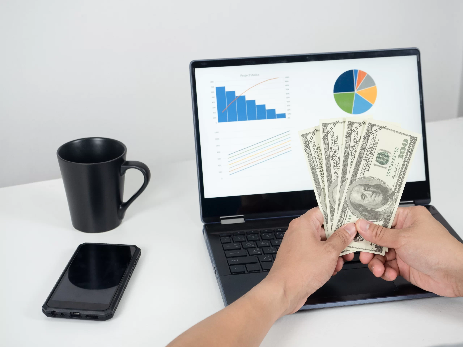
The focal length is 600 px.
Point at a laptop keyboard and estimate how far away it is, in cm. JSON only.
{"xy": [251, 249], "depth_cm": 74.1}
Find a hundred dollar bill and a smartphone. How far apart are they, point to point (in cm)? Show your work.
Hundred dollar bill: at (377, 179), depth ≈ 71.2 cm
Smartphone: at (92, 282), depth ≈ 69.7 cm
Difference across the image ≈ 35.3 cm
Depth difference = 71.2 - 69.7 = 1.5 cm
Total distance = √(difference across the image² + depth difference²) = √(35.3² + 1.5²) = 35.3 cm
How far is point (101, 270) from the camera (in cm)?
71.8
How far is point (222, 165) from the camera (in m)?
0.806
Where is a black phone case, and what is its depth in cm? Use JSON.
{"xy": [89, 312], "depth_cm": 65.5}
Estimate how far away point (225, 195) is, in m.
0.808
